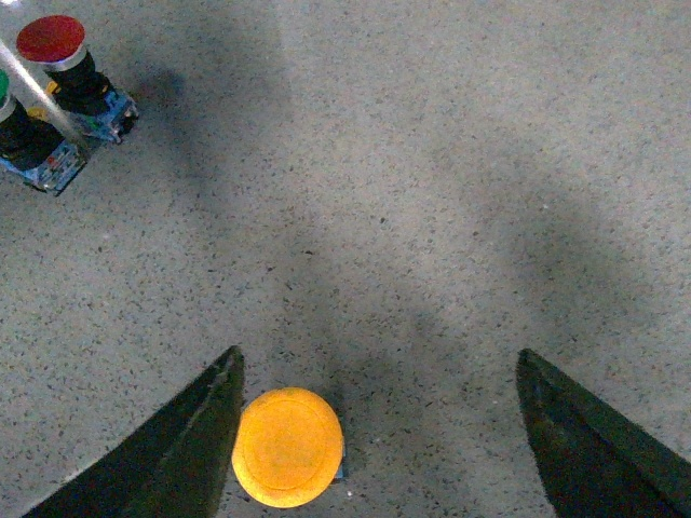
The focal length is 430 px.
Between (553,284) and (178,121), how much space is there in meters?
0.28

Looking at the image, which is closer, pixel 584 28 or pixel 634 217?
pixel 634 217

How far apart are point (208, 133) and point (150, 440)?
27.7 centimetres

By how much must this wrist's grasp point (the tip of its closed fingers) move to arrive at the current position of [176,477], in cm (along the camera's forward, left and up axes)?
(-3.3, 3.5, -1.1)

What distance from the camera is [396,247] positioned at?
0.854 ft

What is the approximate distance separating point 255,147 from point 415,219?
124 mm

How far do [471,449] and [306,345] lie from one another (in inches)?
3.83

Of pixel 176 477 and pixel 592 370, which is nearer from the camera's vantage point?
pixel 176 477

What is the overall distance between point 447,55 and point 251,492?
0.32 metres

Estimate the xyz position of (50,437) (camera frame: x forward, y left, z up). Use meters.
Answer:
(0.217, 0.151, -0.089)

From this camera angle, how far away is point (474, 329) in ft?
0.75

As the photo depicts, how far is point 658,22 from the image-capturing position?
33.0 cm

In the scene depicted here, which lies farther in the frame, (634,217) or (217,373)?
(634,217)

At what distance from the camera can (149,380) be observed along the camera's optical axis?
9.02 inches

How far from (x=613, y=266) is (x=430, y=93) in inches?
6.57

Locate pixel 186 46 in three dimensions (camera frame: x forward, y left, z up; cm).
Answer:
(34.2, 12.8, 17.5)

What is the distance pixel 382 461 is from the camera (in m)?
0.20

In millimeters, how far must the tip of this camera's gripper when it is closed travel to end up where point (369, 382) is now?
129

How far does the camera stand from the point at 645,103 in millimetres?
291

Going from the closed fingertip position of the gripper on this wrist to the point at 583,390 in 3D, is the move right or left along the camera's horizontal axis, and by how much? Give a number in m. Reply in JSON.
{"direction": "right", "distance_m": 0.039}

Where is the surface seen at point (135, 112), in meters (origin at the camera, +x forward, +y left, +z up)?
(0.310, 0.153, 0.110)

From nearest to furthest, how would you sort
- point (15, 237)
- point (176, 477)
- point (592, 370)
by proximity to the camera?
1. point (176, 477)
2. point (592, 370)
3. point (15, 237)

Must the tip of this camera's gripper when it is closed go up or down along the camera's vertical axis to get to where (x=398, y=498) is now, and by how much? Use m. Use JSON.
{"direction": "down", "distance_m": 0.084}

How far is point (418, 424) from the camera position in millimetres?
208

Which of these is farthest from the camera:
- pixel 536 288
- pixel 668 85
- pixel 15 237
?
pixel 668 85

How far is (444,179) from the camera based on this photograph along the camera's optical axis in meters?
0.28

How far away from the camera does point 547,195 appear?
0.26 meters
